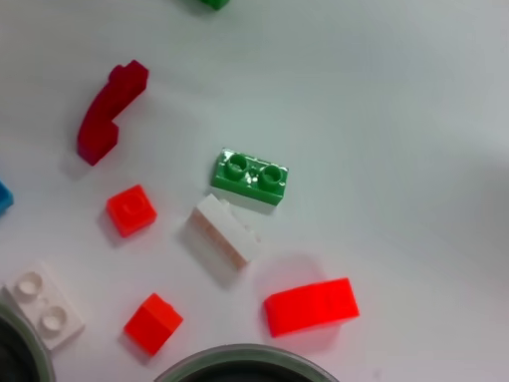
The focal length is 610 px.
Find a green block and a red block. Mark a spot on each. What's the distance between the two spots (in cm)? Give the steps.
Green block: pixel (249, 177), depth ≈ 26.5 cm
Red block: pixel (324, 302), depth ≈ 24.0 cm
Gap in the image plane ≈ 5.6 cm
Depth gap = 26.5 - 24.0 = 2.5 cm
Distance = √(gap in the image plane² + depth gap²) = √(5.6² + 2.5²) = 6.1 cm
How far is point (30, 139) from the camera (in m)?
0.259
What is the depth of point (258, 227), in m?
0.265
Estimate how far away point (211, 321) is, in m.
0.243
